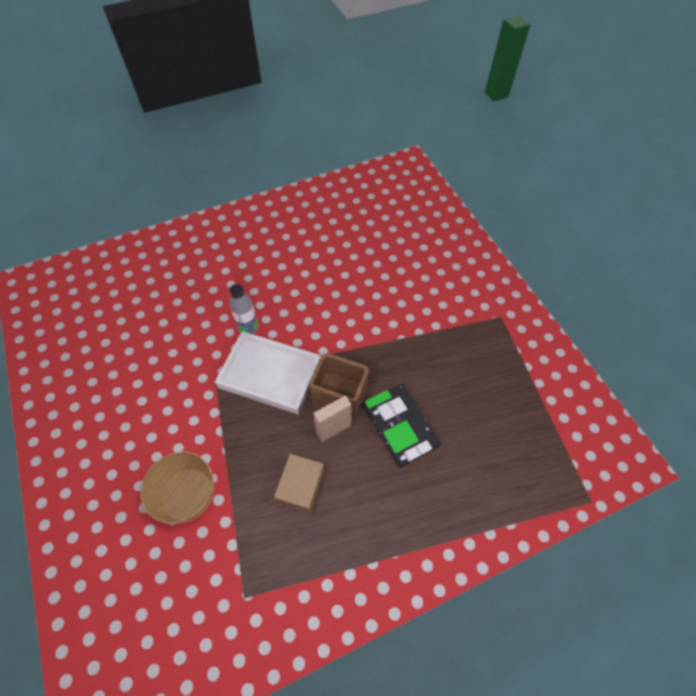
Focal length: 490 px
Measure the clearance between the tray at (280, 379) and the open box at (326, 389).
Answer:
13 mm
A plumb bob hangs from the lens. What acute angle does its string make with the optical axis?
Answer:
30 deg
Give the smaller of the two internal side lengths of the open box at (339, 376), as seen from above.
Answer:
71 mm
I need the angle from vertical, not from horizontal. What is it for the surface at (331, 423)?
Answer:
1 deg
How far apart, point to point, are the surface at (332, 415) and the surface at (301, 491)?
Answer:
151 mm
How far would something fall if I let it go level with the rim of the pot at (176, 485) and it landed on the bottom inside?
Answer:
65 mm
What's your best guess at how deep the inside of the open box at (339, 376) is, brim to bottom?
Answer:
73 mm
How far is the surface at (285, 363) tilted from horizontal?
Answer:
0 deg
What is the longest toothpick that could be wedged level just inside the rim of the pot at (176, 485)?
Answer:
127 mm
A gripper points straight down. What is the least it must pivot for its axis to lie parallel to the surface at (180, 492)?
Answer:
90 deg
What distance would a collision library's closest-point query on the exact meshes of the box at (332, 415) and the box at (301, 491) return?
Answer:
56 mm
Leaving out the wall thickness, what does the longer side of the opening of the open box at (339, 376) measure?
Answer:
90 mm
